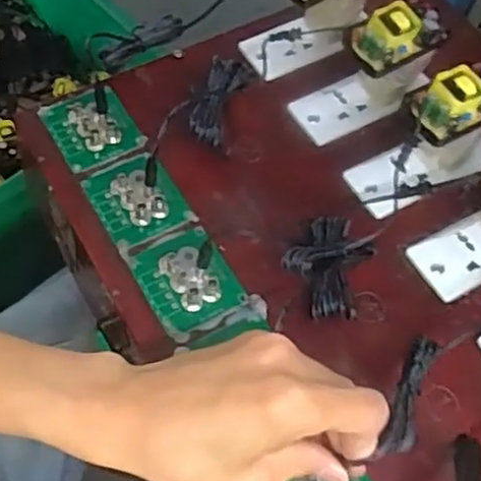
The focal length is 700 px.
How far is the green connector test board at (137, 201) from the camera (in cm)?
51.5
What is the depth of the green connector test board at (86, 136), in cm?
55.0
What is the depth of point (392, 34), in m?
0.474
